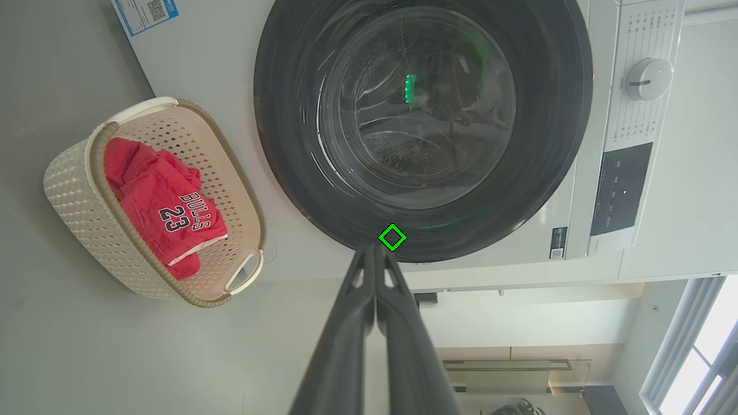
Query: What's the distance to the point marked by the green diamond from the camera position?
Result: 44.4 cm
